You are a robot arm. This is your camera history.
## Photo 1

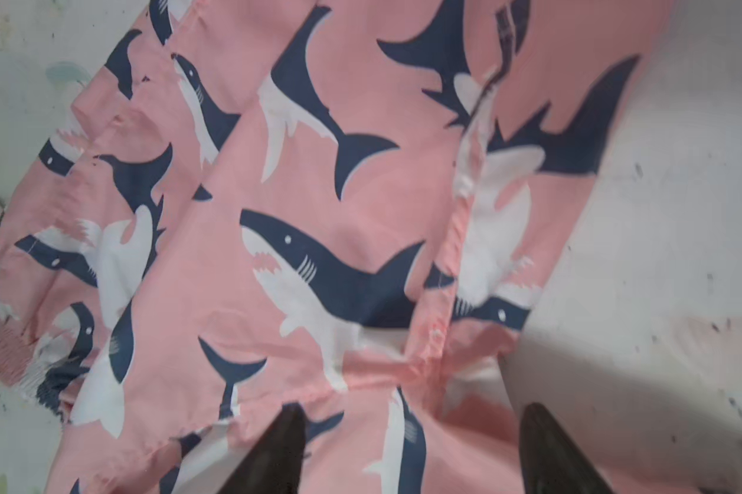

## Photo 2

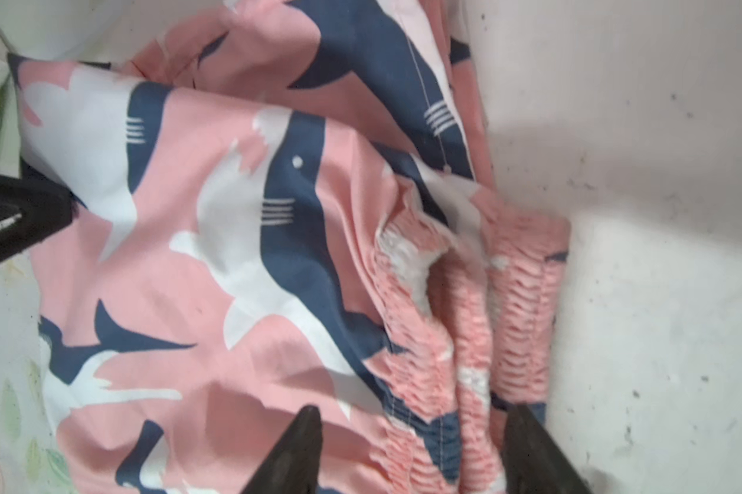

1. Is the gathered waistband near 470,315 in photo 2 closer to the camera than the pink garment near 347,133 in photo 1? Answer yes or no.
Yes
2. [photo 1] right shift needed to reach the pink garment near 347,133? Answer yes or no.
No
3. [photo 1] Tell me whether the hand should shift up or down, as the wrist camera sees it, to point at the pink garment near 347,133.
Up
